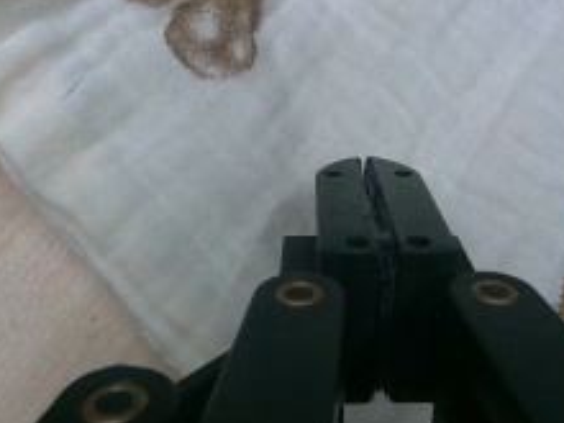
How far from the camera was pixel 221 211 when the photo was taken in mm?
114

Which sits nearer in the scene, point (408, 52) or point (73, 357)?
point (73, 357)

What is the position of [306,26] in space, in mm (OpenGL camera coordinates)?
(6, 42, -128)

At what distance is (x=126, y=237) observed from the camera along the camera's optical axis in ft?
0.367

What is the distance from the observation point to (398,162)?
0.118 metres

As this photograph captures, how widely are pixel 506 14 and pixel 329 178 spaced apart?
0.061 meters

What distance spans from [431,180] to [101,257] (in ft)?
0.226

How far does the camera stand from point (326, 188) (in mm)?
105

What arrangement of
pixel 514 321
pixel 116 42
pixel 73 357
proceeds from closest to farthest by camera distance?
1. pixel 514 321
2. pixel 73 357
3. pixel 116 42

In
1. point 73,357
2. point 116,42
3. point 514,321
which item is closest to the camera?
point 514,321

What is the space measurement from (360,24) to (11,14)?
7.8 centimetres

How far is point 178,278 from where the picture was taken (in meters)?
0.109

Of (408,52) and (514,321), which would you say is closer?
(514,321)

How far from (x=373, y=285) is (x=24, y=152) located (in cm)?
7.8

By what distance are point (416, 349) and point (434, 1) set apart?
3.45 inches

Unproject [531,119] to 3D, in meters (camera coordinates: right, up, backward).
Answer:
(0.056, 0.021, -0.121)

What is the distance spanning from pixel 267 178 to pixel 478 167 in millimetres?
45

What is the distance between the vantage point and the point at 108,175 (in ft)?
0.380

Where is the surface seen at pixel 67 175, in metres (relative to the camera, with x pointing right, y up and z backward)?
(-0.043, 0.007, -0.116)

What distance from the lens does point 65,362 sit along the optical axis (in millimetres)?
104

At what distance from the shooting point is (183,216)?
11.3cm

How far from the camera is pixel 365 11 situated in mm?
129
